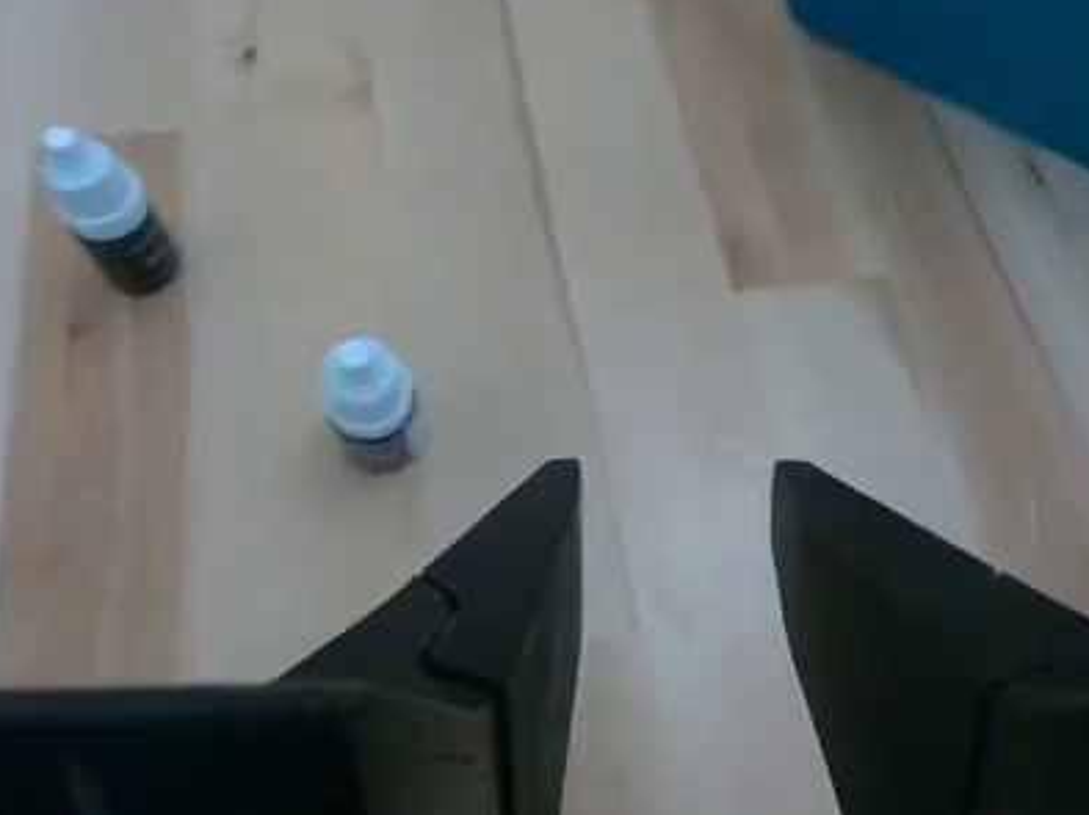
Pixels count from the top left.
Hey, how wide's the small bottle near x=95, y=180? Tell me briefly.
About 0.7 inches.
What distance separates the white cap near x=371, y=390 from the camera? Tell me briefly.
I'd say 6.9 inches.
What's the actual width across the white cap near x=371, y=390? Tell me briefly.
Looks like 0.7 inches.
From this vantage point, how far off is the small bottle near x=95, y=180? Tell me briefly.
The camera is 7.4 inches from the small bottle near x=95, y=180.
